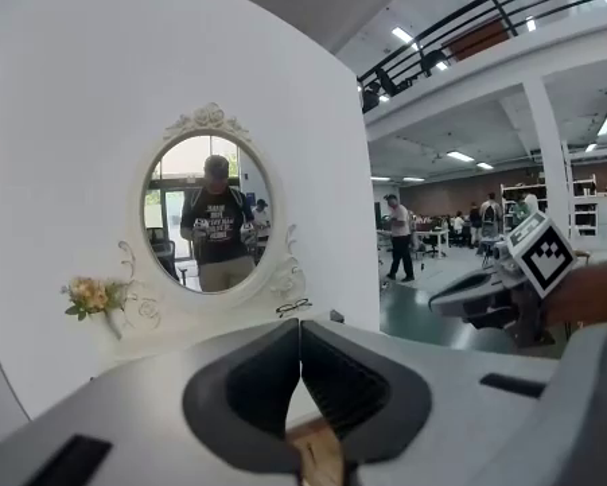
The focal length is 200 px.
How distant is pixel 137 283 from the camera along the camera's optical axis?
0.529 metres

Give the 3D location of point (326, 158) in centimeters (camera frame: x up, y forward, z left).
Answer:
(38.1, 86.3, -10.6)

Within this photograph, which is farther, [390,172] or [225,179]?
[390,172]

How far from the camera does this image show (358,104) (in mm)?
978

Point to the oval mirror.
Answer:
(209, 214)

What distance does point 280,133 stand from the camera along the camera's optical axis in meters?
0.734

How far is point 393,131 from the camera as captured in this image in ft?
9.541

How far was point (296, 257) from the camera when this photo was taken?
0.805m

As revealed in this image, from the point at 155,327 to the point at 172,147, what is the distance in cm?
60.4

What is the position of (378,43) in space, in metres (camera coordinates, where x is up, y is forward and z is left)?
(4.845, 3.504, -1.937)

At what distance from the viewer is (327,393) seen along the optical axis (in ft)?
0.296

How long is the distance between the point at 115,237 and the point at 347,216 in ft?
3.013

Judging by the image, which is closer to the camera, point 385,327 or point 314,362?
point 314,362

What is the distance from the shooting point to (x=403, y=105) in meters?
2.531

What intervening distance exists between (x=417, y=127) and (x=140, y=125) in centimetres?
367.0

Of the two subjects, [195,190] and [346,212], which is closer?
[195,190]

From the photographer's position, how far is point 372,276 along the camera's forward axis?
3.483 feet

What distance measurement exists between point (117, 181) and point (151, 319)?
455 mm
